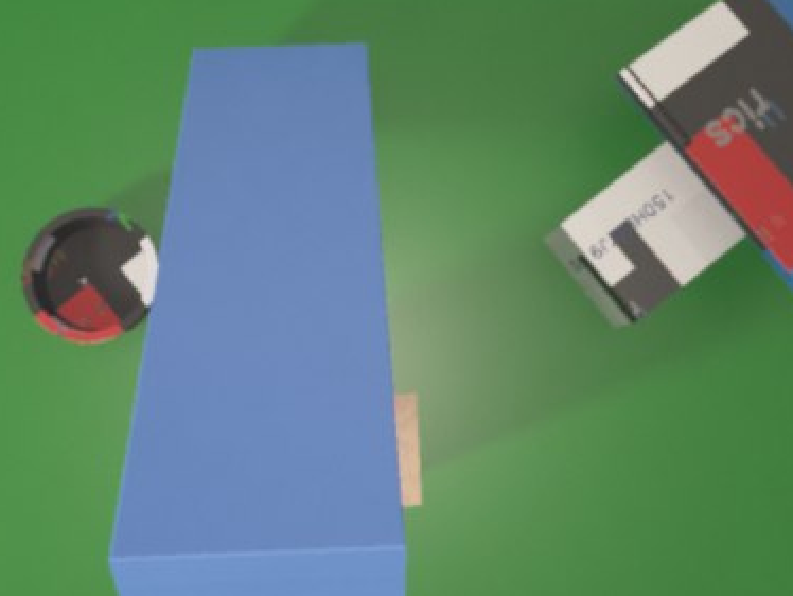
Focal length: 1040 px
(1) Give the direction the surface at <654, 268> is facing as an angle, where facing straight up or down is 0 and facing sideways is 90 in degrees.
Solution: roughly 0°
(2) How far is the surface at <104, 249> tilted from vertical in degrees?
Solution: roughly 90°
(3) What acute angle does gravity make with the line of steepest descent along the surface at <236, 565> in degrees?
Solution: roughly 42°
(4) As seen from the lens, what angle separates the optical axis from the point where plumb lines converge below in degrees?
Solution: roughly 6°
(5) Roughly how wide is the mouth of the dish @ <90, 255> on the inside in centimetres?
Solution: roughly 4 cm
